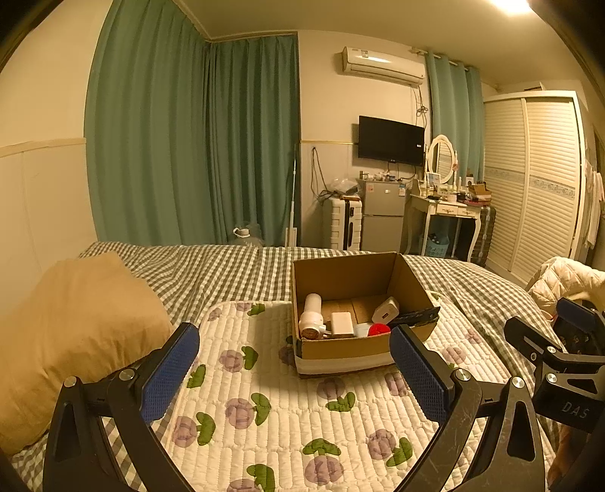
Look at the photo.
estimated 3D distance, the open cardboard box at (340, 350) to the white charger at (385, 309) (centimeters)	14
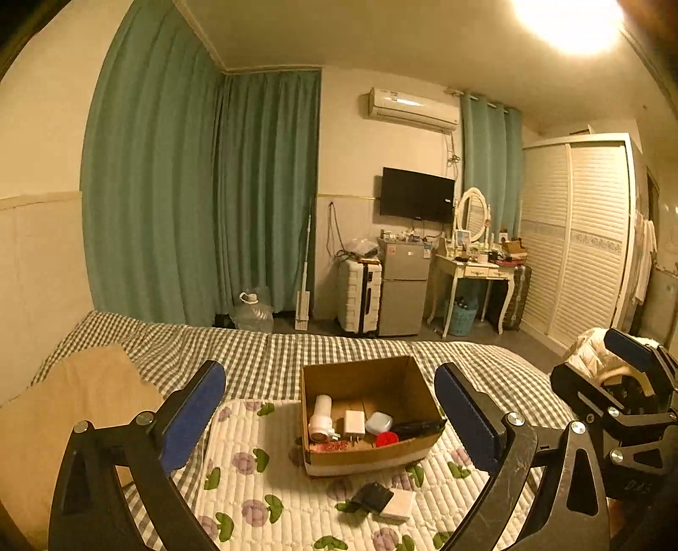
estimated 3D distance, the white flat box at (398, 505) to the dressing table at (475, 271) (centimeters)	210
